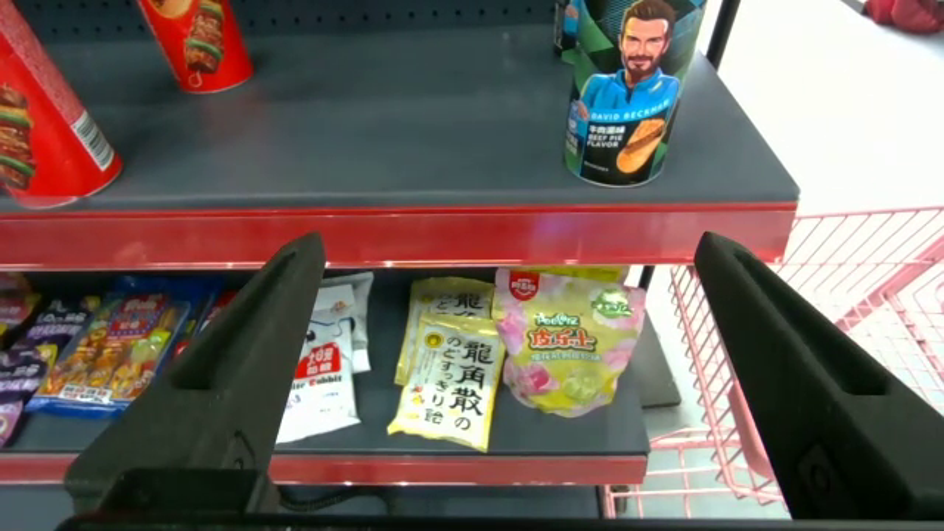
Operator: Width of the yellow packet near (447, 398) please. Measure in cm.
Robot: roughly 12.0 cm
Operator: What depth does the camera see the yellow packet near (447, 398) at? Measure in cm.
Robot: roughly 67.2 cm
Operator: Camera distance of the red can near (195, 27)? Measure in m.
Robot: roughly 0.392 m
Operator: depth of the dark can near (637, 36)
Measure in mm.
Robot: roughly 242 mm
